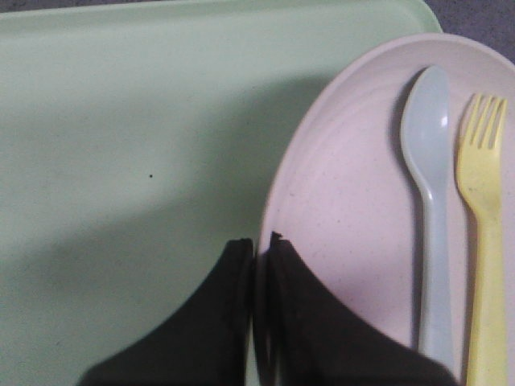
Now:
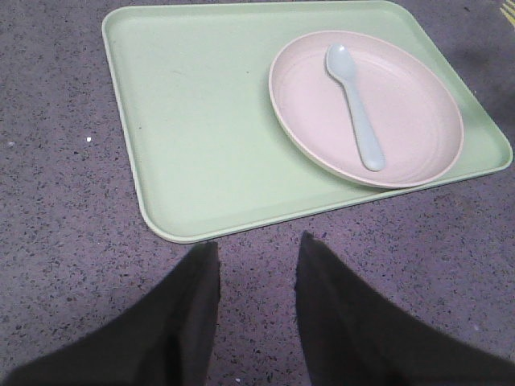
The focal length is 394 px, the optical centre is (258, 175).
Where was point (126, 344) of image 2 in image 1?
on the gripper
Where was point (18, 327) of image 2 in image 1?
out of view
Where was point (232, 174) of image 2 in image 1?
out of view
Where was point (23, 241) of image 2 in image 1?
out of view
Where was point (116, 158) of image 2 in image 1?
out of view
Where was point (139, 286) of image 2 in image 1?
out of view
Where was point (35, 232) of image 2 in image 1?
out of view
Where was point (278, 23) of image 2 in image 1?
[227, 41]
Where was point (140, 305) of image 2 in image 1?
on the gripper
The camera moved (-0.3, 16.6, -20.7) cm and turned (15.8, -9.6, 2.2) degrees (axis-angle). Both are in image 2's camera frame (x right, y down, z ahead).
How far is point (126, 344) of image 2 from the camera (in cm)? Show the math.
Same point in image 1: it moves with the camera, so can't triangulate
Depth ≈ 6.5 cm
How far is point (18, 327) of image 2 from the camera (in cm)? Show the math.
Same point in image 1: out of view, so can't triangulate
Depth ≈ 25.1 cm
